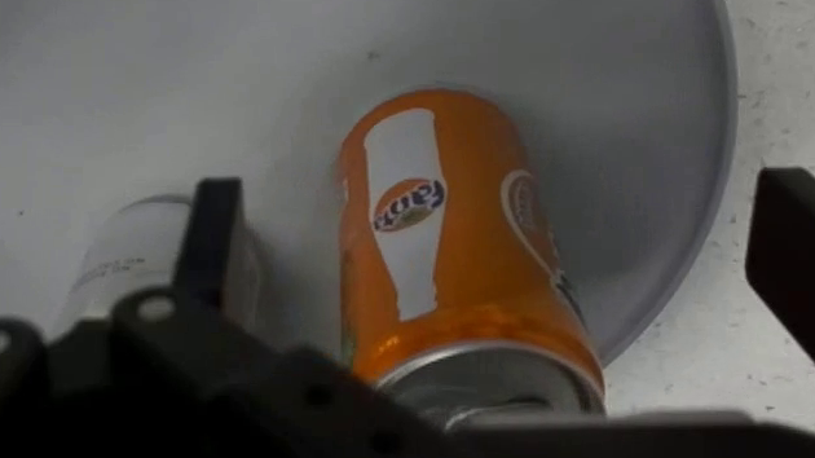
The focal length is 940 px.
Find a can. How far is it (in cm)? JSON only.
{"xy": [463, 333], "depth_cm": 19.2}
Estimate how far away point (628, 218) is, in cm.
29.2
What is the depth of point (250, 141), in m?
0.29
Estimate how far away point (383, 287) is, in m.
0.21
